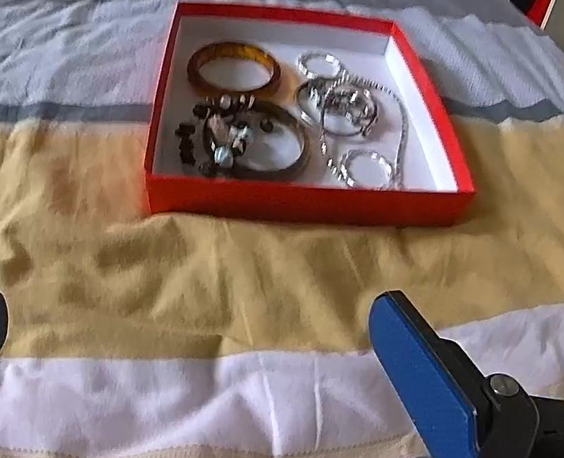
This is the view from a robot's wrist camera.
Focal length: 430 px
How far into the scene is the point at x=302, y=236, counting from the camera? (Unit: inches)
Depth: 9.5 in.
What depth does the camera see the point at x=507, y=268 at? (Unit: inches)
10.2 in, roughly.
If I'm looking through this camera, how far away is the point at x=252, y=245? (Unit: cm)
Roughly 23.3 cm from the viewpoint.
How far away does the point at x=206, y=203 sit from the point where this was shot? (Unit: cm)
Roughly 23.6 cm from the viewpoint.
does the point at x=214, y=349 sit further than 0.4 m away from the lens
No.
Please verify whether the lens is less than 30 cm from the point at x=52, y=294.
Yes.
